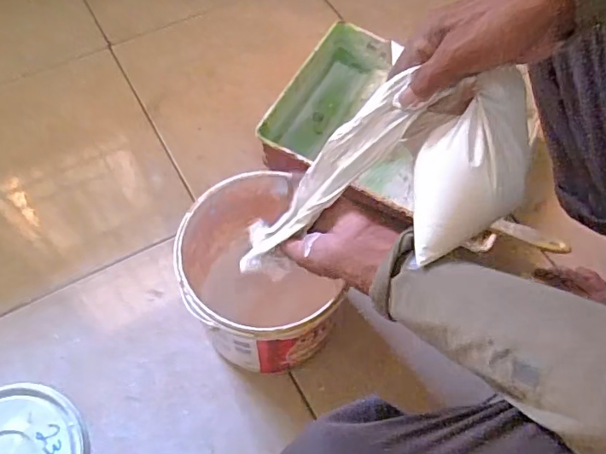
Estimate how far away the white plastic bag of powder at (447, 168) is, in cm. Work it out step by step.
Edge pixels: (242, 271), (516, 67)
True size ≈ 29.4 cm
Size in the image = √((516 − 242)² + (271 − 67)²) = 342 px
Focal length ≈ 520 px
Distance from the camera = focal length × true size / size in the image = 520 × 29.4 / 342 = 44.7 cm
